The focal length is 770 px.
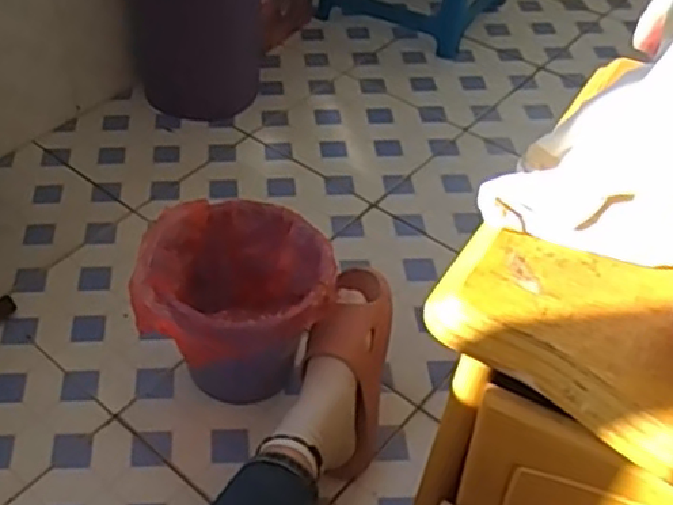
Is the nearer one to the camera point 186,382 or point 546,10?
point 186,382

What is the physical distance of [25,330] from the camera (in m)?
1.150

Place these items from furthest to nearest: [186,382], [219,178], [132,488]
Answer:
[219,178]
[186,382]
[132,488]

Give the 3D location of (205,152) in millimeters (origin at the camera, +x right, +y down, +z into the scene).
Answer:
(-262, -196, 1502)

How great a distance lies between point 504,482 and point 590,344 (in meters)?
0.172

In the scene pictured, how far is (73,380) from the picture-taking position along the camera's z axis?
42.75 inches

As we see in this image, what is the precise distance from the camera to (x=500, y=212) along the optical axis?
24.18 inches

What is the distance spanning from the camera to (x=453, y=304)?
56.8 cm

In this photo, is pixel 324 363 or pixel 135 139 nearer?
pixel 324 363

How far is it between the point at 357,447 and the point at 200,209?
39.1 cm

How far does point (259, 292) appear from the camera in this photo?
113.3 centimetres

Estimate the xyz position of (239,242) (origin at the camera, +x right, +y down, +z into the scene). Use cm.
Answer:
(-14.1, -1.4, 108.6)

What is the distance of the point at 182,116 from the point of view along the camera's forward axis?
62.11 inches

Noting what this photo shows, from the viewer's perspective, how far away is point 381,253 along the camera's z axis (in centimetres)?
136.0

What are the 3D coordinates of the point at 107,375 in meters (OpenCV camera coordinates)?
(-0.343, 0.184, 1.105)

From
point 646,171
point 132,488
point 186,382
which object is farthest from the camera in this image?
point 186,382

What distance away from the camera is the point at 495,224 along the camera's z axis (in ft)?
2.032

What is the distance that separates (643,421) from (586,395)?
0.118 feet

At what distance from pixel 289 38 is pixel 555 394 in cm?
148.3

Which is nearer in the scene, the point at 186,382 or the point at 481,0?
the point at 186,382

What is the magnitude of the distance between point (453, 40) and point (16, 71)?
3.171 feet

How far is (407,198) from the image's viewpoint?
4.819ft

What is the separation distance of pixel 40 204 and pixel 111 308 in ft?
0.986
